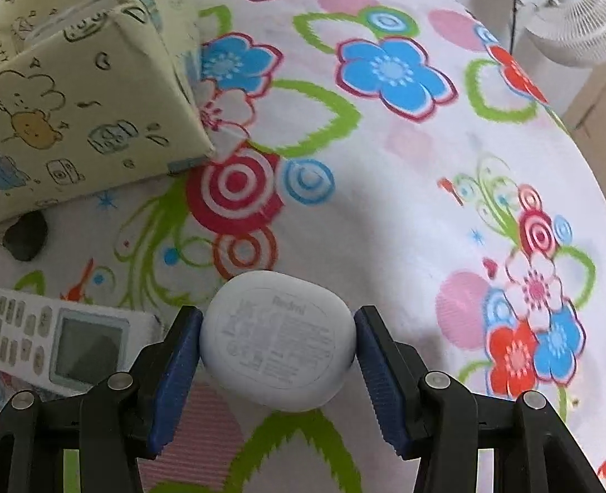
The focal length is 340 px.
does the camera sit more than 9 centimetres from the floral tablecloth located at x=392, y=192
yes
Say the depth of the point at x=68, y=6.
15.9 centimetres
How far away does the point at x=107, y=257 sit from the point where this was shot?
15.4 centimetres
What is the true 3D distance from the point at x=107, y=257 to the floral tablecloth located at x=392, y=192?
14.8 centimetres
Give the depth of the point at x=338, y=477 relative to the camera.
11.9 centimetres
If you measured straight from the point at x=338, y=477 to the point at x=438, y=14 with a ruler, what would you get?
33.2 centimetres
